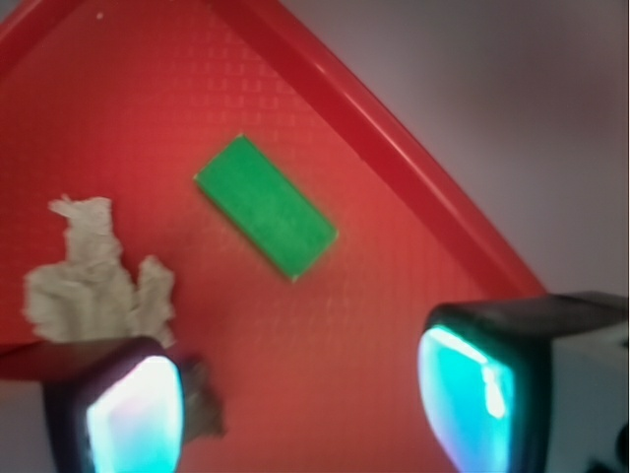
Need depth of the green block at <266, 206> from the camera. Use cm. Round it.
About 14 cm
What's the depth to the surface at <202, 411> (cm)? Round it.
About 13 cm
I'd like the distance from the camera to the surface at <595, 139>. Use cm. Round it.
About 17 cm
